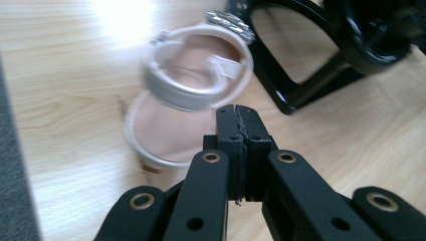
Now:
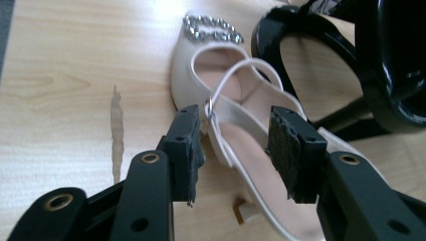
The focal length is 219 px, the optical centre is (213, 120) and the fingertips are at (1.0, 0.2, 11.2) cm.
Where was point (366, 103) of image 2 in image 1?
[342, 56]
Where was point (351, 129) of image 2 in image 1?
[334, 81]
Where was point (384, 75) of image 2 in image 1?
[349, 27]
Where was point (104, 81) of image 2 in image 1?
[107, 93]
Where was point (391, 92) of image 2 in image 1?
[362, 41]
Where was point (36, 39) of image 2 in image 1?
[31, 70]
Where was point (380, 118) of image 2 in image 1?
[355, 66]
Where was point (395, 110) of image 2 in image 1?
[366, 56]
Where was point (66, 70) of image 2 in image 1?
[69, 92]
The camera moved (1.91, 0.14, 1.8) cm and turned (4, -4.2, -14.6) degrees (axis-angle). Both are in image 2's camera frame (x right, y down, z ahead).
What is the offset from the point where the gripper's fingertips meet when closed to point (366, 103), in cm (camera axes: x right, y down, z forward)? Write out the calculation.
Same point in image 1: (342, 56)
Lens distortion: small
Without the rotation = (342, 56) rotated by (-4, 4.2, 14.6) degrees = (373, 107)
Parallax in x = 373 − 366 = 7 px, too small to triangulate
Depth by eye ≈ 16.8 cm
Right of the camera ≈ 11.9 cm
Down from the camera ≈ -1.3 cm
Offset = (right, down, depth) − fingertips = (11.9, -1.3, 16.8) − (1.0, 0.2, 11.2) = (10.9, -1.5, 5.6) cm
Would closing now pinch that exact spot? no
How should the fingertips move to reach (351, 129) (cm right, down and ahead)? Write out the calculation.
Same point in image 1: (334, 81)
Lens distortion: small
Without the rotation = (334, 81) rotated by (-4, 4.2, 14.6) degrees = (359, 130)
Parallax in x = 359 − 351 = 8 px, too small to triangulate
Depth by eye ≈ 28.9 cm
Right of the camera ≈ 18.4 cm
Down from the camera ≈ 1.1 cm
Offset = (right, down, depth) − fingertips = (18.4, 1.1, 28.9) − (1.0, 0.2, 11.2) = (17.4, 0.9, 17.7) cm
Would closing now pinch that exact spot? no
